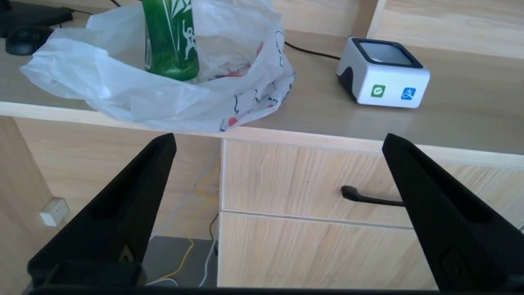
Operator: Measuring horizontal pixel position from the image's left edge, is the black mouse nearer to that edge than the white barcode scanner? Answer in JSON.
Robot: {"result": "yes"}
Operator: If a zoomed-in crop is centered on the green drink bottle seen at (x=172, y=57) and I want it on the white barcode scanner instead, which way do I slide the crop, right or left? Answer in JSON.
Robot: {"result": "right"}
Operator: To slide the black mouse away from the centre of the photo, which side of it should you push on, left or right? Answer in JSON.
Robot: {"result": "right"}
